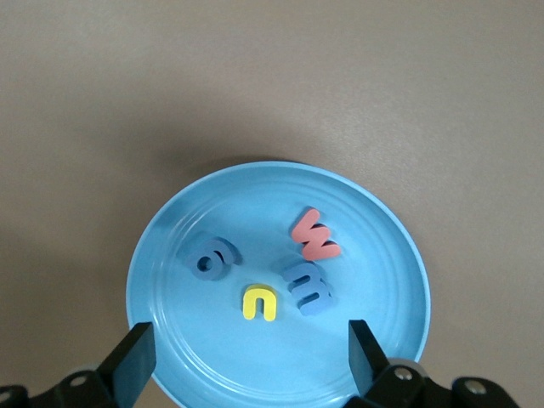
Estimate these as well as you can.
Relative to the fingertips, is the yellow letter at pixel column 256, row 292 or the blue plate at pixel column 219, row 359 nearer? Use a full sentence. For the yellow letter at pixel column 256, row 292 versus the blue plate at pixel column 219, row 359, the item nearer the tool tip is the yellow letter.
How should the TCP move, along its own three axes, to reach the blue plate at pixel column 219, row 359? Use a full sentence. The fingertips will meet the blue plate at pixel column 219, row 359 after a gripper-frame move of 0.028 m to the left, 0.061 m down and 0.069 m forward.
